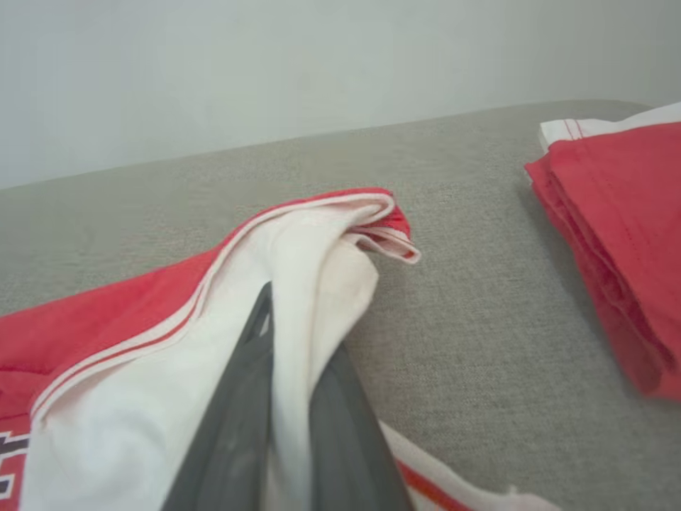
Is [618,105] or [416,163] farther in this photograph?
[618,105]

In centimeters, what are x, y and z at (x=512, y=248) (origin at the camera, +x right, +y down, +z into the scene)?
(8.7, -0.3, 18.8)

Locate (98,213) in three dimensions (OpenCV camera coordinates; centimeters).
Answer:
(-18.9, -3.3, 25.5)

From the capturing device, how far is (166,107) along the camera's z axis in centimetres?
47.4

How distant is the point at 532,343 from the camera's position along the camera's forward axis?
0.147 meters

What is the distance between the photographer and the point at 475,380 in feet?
0.446

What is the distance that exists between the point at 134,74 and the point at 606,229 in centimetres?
53.4

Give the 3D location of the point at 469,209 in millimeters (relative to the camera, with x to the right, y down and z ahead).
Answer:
(75, -27, 215)

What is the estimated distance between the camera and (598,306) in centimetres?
14.8

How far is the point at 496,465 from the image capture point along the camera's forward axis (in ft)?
0.375

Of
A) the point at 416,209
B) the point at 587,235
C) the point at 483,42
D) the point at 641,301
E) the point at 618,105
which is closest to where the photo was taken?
the point at 641,301

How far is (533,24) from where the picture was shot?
451mm

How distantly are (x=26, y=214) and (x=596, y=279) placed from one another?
1.296 ft

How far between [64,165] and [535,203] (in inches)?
24.47

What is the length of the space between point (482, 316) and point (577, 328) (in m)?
0.037

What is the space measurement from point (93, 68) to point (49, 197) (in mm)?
242

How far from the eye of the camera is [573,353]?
14.3cm

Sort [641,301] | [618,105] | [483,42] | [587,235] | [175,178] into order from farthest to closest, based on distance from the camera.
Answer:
[483,42]
[618,105]
[175,178]
[587,235]
[641,301]

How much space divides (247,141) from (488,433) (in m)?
0.485

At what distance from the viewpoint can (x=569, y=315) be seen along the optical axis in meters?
0.155

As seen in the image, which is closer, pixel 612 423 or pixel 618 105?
pixel 612 423

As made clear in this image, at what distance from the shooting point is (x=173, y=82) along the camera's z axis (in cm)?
45.6
